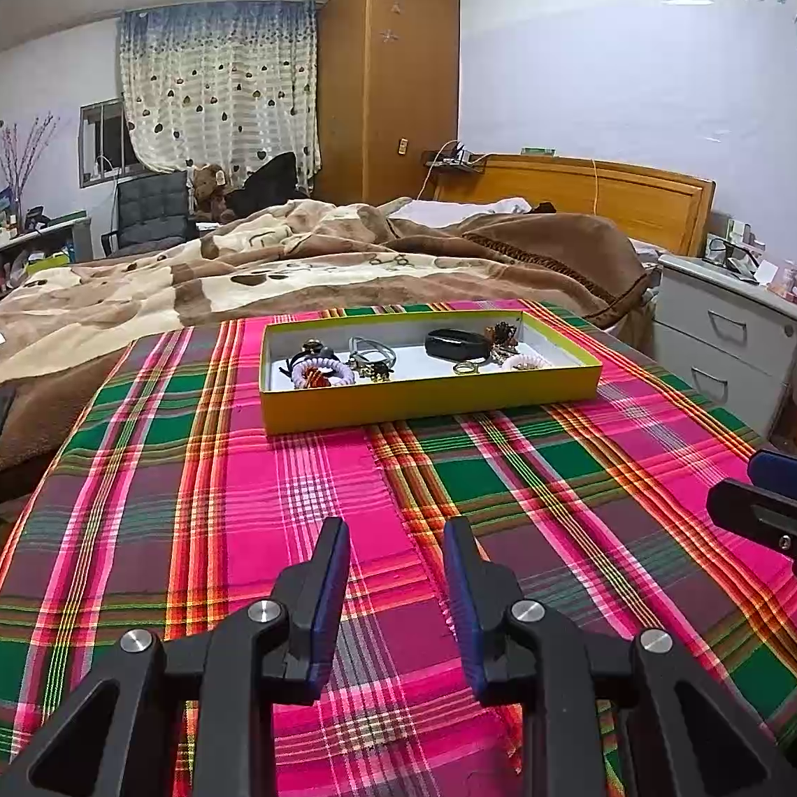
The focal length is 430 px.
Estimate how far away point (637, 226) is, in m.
1.197
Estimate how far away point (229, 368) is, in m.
0.390
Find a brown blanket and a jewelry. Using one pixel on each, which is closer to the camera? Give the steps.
Brown blanket: at (301, 255), depth ≈ 114.4 cm
Jewelry: at (333, 368), depth ≈ 37.4 cm
Comparison: 37.4 < 114.4
Answer: jewelry
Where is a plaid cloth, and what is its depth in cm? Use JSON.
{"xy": [169, 514], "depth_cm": 22.0}
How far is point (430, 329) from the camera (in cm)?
44.7
